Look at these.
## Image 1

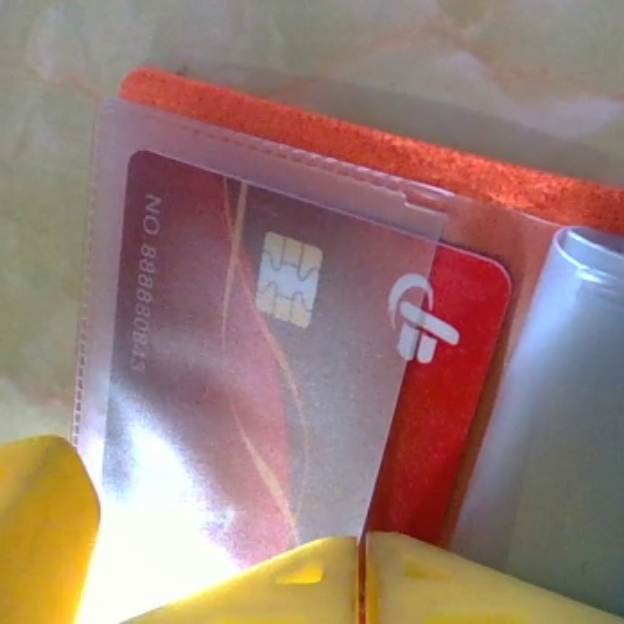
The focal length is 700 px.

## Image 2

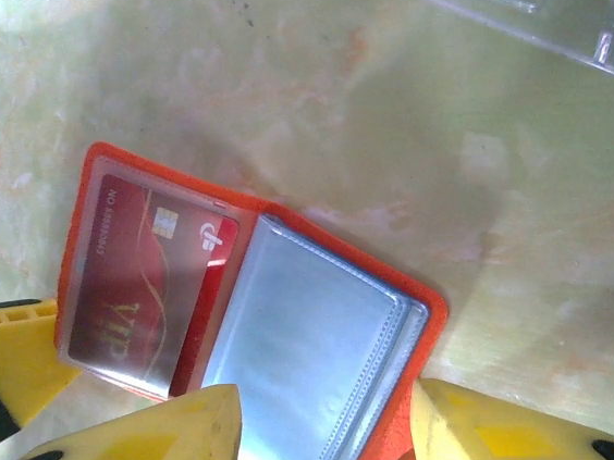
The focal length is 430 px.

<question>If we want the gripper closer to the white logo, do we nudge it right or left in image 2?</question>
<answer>left</answer>
